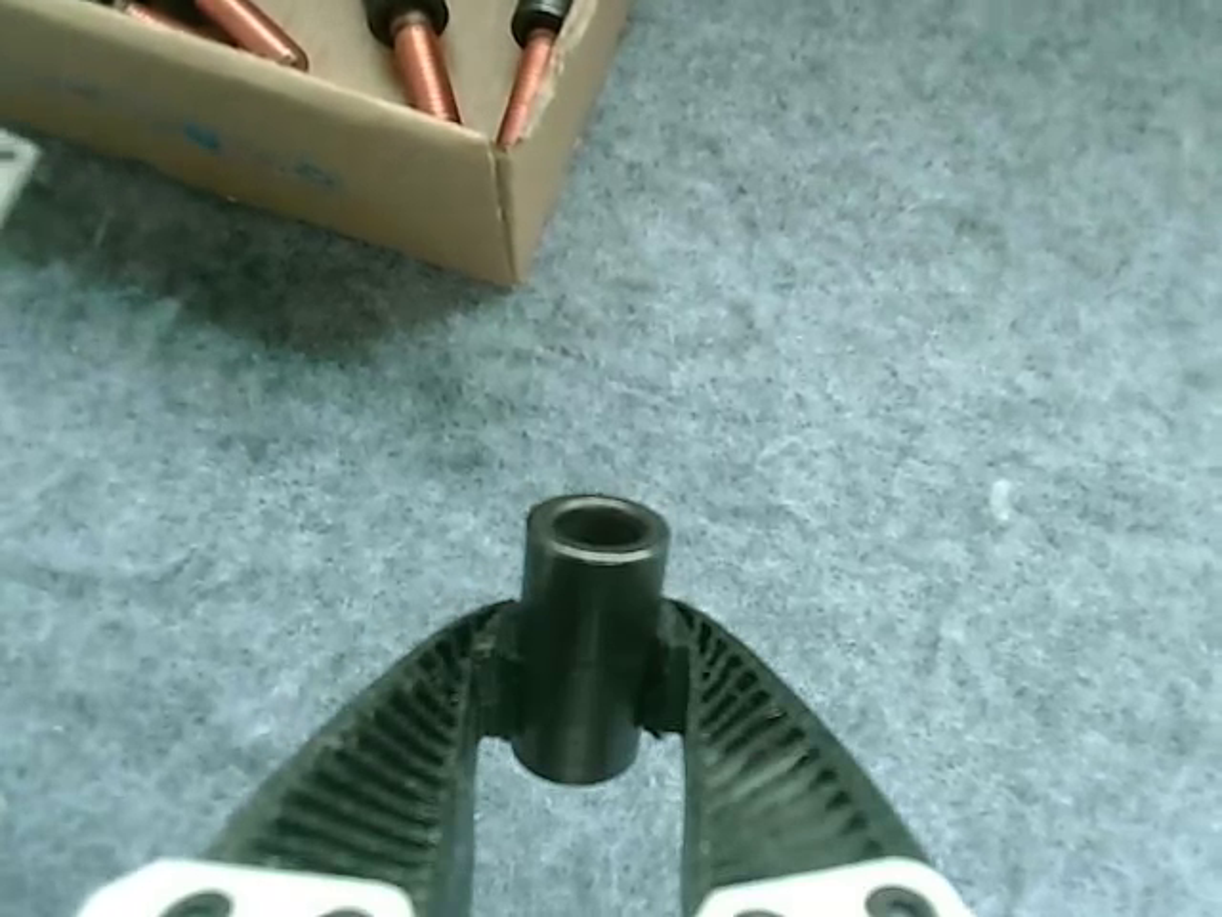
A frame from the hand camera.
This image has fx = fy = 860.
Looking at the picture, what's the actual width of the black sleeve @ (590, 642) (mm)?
That'd be about 19 mm.

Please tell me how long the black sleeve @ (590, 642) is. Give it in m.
About 0.039 m.

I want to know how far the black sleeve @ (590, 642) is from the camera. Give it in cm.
10.8 cm or so.

